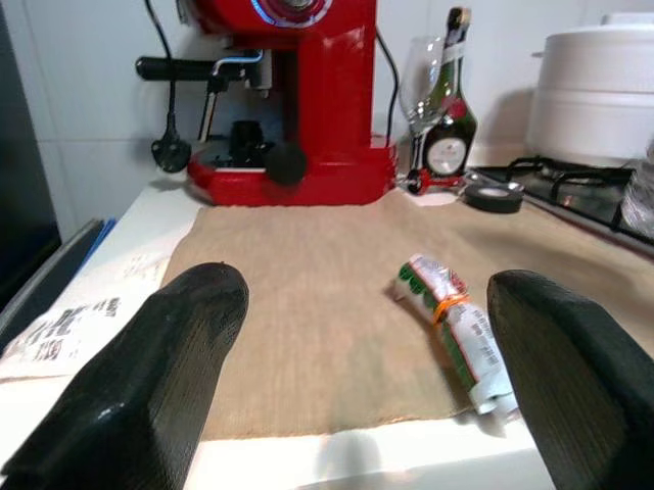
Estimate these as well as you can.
Please tell me the depth of the green bottle seen at 448,112 as seen from the camera.
Maybe 59.8 centimeters.

is the surface at 289,205 closer than 20 centimeters to the camera
Answer yes or no.
No

Of the surface at 316,133 and the packet seen at 455,328, which is a longer way from the camera?
The surface at 316,133 is deeper.

Tell me the distance from the viewpoint to the surface at 538,407.
Around 8.0 centimeters.

Camera distance of the surface at 189,337?
6.9 centimeters.

is the surface at 245,357 more distant from the lens than the surface at 359,449
Answer yes or no.
Yes

Based on this photo, what's the distance between the green bottle seen at 448,112 and the packet seen at 455,328?
About 45.5 centimeters, straight-line.

